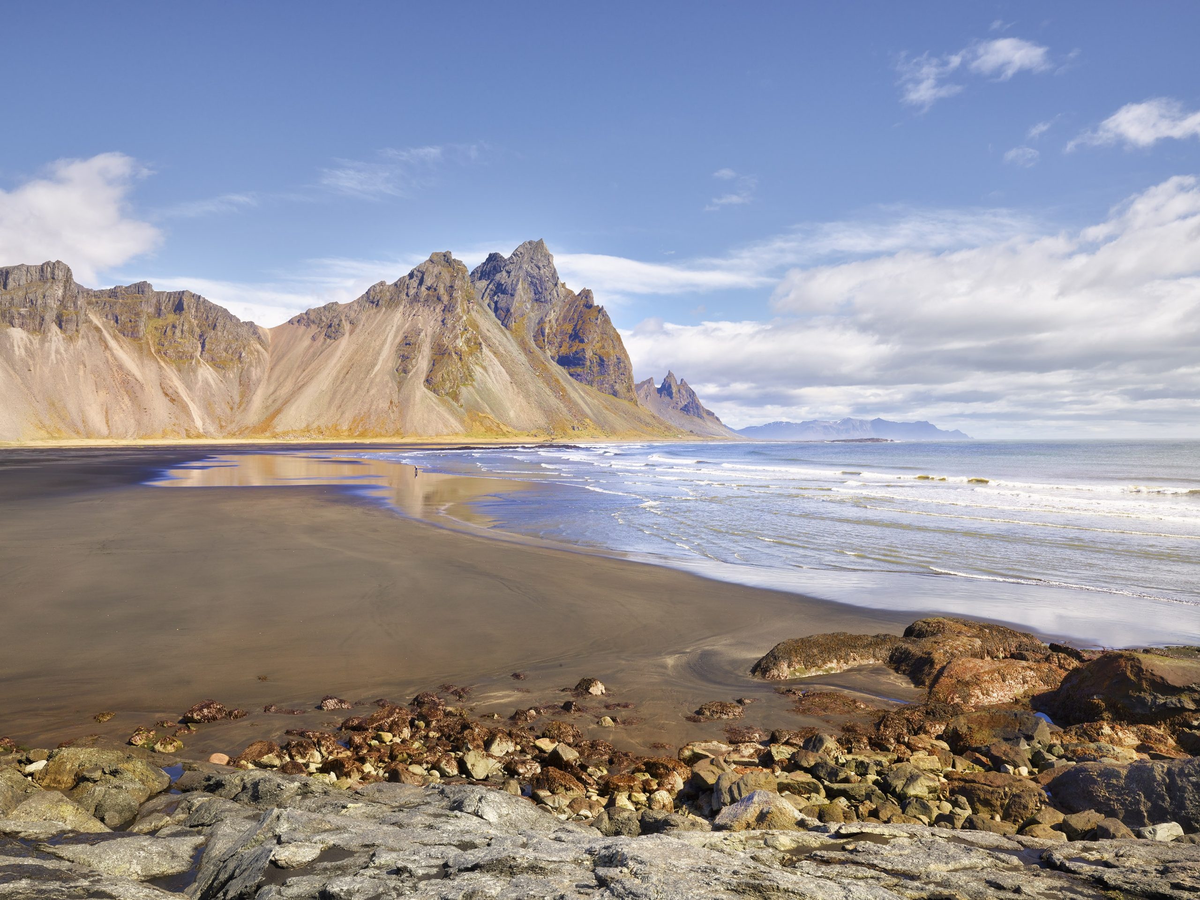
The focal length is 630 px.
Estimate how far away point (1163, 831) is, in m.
4.547
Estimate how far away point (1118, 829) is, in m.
4.559
